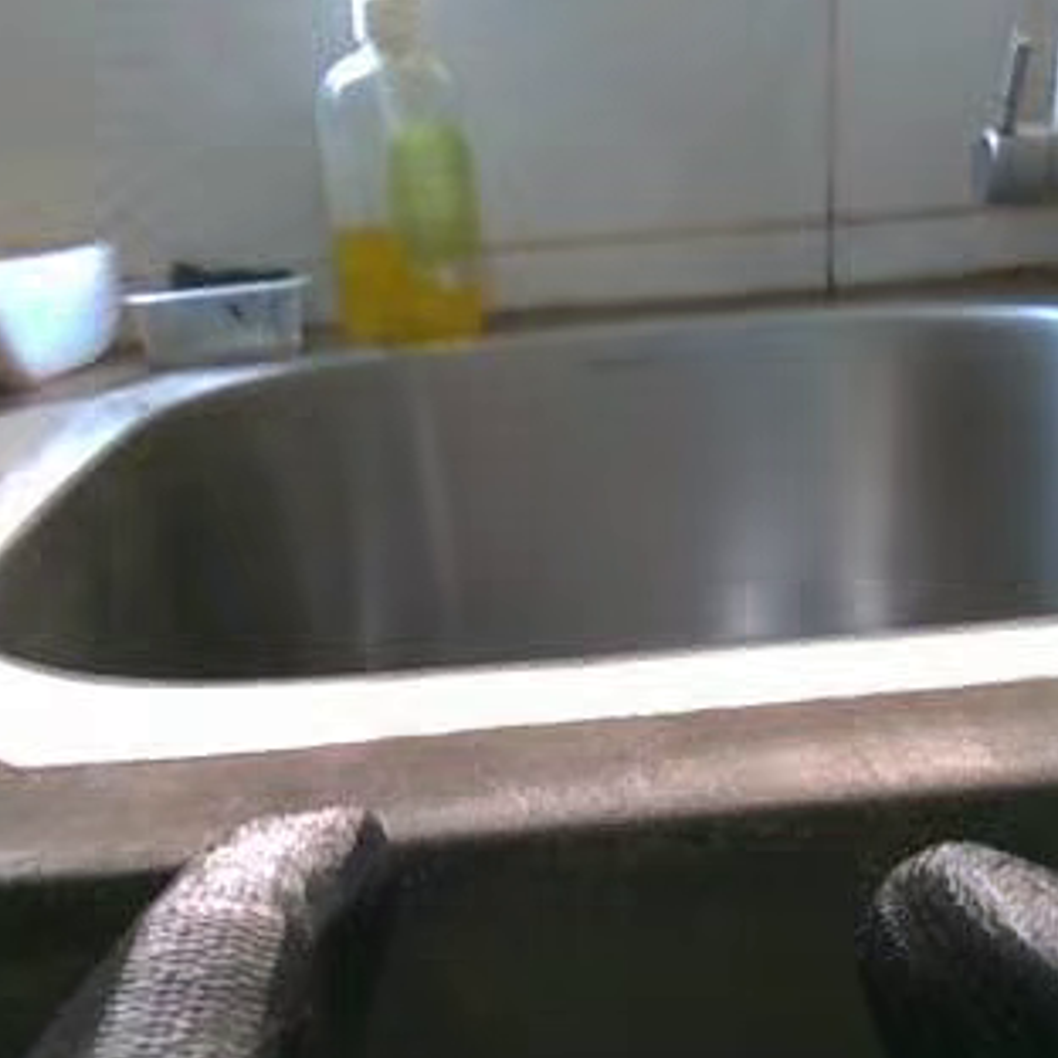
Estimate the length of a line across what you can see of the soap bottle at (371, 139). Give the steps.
True size ~ 6.7 cm
Edges: (320, 143), (465, 132)
Size in the image = sqrt((465 - 320)**2 + (143 - 132)**2) = 145 px
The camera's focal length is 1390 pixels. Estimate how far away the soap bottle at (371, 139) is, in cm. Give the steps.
Depth = focal length * true size / size in the image = 1390 * 6.7 / 145 = 64.2 cm
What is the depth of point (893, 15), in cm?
66.1
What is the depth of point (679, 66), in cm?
66.6
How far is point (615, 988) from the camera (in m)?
0.20
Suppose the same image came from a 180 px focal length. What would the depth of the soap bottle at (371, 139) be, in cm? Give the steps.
Depth = focal length * true size / size in the image = 180 * 6.7 / 145 = 8.3 cm
